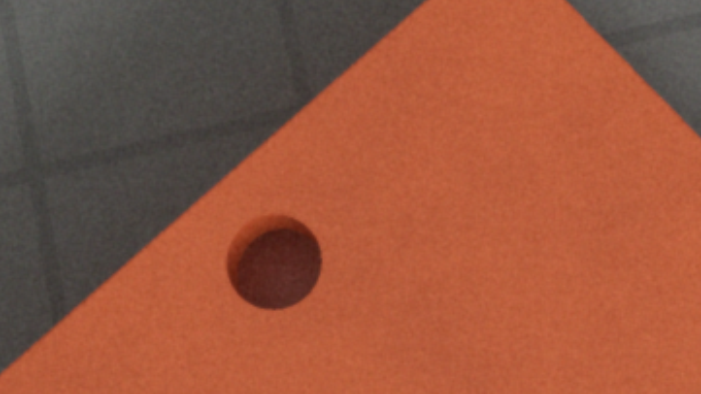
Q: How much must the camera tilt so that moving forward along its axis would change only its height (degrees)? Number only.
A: 10
